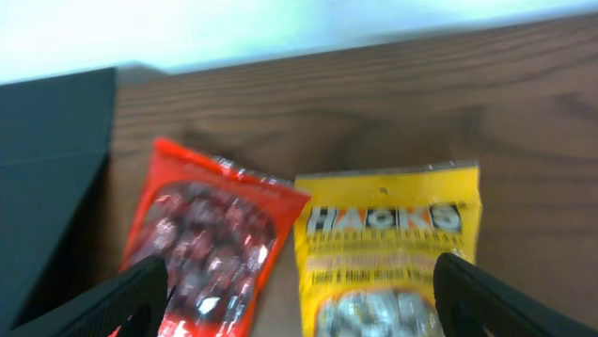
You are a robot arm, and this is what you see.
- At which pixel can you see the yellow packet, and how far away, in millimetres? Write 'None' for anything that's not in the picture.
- (393,253), 166 mm
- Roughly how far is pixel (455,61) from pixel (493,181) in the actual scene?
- Around 95 mm.
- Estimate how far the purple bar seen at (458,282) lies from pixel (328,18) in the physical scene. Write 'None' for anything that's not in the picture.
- None
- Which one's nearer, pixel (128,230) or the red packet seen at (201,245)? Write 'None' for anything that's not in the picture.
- The red packet seen at (201,245) is nearer the lens.
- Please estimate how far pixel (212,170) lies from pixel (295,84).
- Approximately 96 mm.
